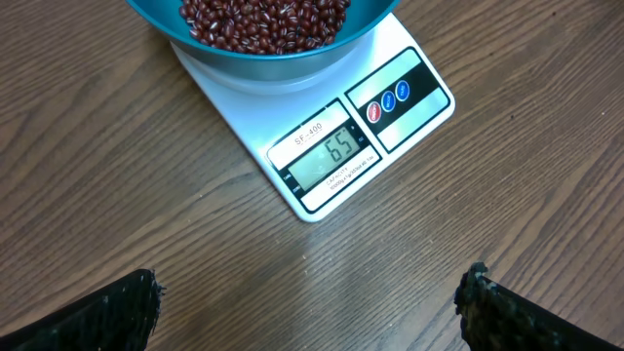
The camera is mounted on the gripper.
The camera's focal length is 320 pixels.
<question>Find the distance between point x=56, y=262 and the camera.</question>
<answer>21.3 cm</answer>
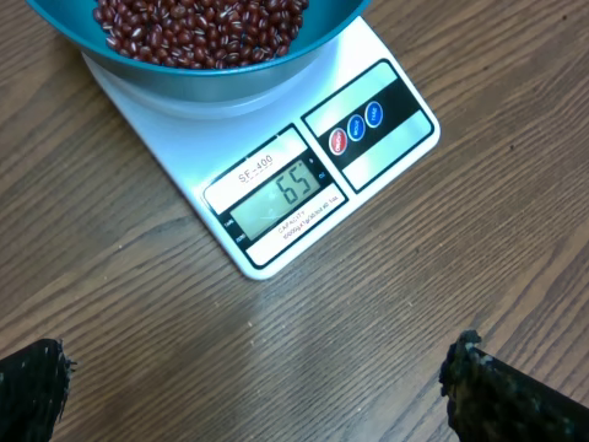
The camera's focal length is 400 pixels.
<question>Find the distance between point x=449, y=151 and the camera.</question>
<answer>27.0 cm</answer>
